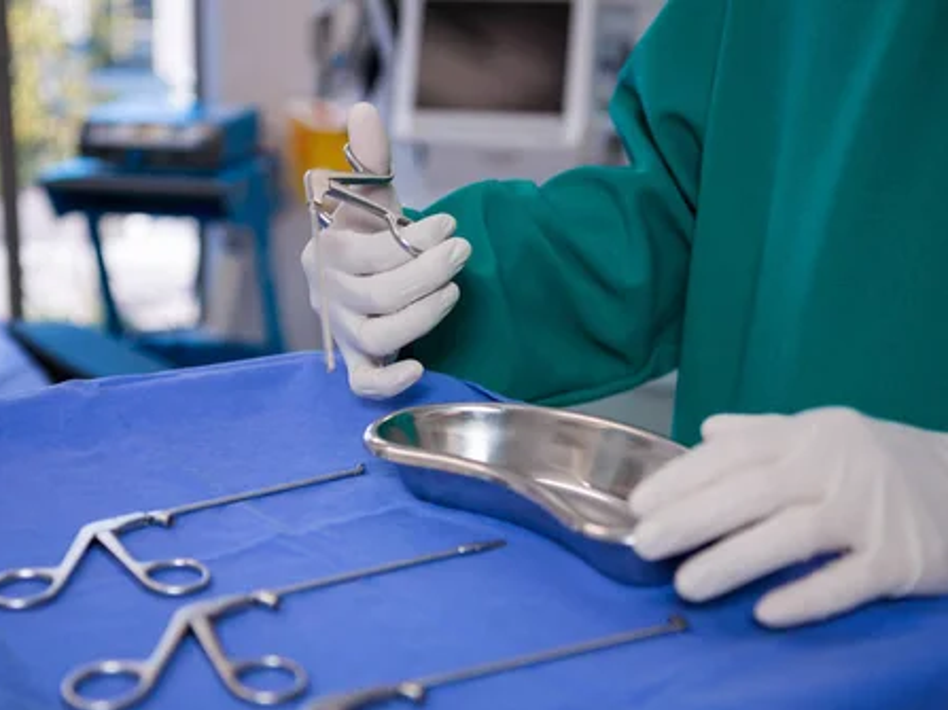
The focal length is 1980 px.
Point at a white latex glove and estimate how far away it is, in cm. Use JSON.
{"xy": [834, 509], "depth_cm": 79.6}
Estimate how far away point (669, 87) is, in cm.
114.8
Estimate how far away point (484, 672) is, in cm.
74.1
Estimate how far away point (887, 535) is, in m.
0.790
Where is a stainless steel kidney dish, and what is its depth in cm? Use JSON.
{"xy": [531, 471], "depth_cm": 93.5}
